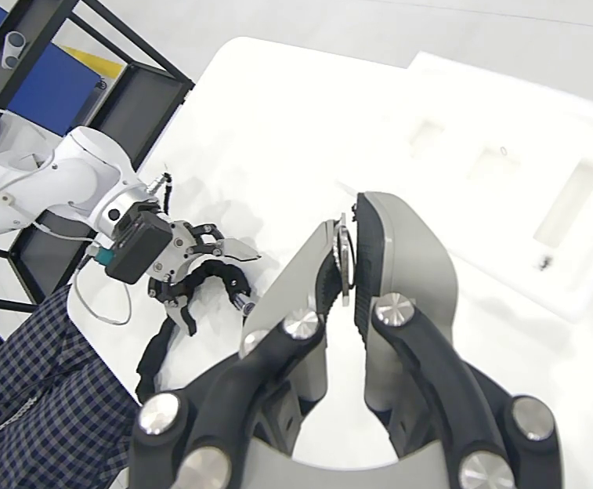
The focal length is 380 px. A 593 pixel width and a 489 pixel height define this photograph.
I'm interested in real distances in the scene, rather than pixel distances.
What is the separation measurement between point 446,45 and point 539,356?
3.754ft

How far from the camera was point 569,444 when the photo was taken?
0.979 feet

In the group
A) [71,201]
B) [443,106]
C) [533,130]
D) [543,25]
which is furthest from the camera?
[543,25]

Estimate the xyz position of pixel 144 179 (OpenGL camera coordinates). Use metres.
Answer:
(-0.282, 0.121, -0.734)

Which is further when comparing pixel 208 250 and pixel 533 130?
pixel 208 250

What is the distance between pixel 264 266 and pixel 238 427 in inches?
18.21

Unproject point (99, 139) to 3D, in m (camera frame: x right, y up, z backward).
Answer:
(-0.239, 0.128, -0.481)

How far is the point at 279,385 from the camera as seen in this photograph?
0.079 metres

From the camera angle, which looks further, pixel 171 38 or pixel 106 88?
pixel 106 88

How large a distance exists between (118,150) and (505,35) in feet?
3.790

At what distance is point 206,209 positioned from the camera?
24.44 inches

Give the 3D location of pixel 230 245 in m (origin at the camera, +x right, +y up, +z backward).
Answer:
(-0.085, -0.001, -0.500)

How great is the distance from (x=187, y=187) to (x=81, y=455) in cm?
51.0

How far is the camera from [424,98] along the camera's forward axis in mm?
428

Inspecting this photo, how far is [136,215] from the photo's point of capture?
0.434 metres

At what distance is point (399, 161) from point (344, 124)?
13.3 cm

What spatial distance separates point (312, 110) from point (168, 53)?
1.734m

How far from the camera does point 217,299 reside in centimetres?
55.4

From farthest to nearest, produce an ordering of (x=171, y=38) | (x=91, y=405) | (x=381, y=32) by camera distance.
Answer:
(x=171, y=38) > (x=381, y=32) > (x=91, y=405)

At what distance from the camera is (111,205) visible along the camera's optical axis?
1.532ft

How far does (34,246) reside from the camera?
129.9 centimetres

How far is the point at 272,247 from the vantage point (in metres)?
0.532

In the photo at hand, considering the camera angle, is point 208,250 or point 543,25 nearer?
point 208,250
